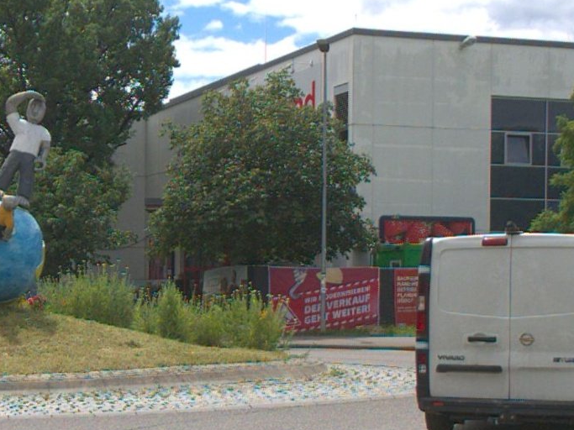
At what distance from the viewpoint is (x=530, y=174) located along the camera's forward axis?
172ft

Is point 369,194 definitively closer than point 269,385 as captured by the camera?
No

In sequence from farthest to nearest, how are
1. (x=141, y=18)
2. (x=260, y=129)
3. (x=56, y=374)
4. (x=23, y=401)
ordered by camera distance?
1. (x=141, y=18)
2. (x=260, y=129)
3. (x=56, y=374)
4. (x=23, y=401)

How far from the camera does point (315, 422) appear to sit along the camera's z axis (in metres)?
14.8

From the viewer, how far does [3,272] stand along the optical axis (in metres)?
22.6

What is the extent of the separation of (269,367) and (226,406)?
4.06m

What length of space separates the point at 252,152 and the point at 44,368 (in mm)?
22907

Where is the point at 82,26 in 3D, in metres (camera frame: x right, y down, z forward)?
(-8.32, -7.36, 55.27)

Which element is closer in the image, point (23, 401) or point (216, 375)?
point (23, 401)

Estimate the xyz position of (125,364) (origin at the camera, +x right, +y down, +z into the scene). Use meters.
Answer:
(-2.28, 2.01, 19.07)

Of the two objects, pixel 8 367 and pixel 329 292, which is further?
pixel 329 292

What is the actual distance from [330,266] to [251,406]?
3486 centimetres

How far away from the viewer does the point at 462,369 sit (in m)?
12.8

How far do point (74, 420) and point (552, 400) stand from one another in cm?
523

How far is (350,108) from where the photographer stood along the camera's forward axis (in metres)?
49.8

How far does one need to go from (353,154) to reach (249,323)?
25.0 metres

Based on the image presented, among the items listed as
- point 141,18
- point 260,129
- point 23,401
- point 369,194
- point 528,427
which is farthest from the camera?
point 141,18

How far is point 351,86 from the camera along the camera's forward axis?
4982 centimetres

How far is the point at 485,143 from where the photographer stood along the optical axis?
170ft

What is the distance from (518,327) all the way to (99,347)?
9751 millimetres

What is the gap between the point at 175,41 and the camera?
2393 inches

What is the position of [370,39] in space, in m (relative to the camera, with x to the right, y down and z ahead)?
(2.92, -5.95, 49.97)

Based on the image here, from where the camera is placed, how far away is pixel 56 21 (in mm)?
54058
